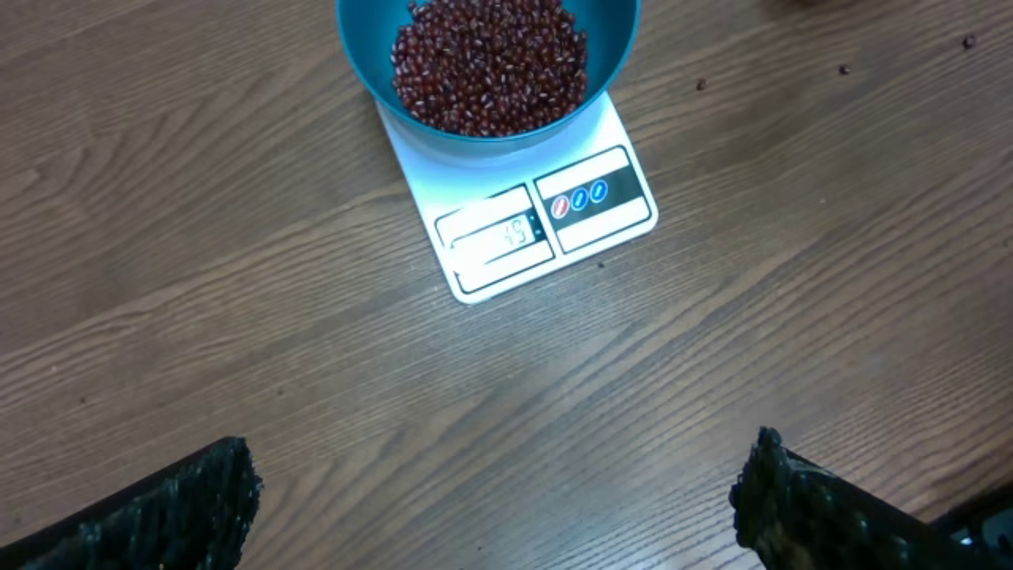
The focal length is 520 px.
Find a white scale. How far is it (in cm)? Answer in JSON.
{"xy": [529, 208], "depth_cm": 35.3}
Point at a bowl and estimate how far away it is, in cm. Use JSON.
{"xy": [377, 34], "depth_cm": 31.7}
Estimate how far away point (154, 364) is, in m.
0.358
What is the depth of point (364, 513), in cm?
34.6
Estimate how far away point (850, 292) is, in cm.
36.5
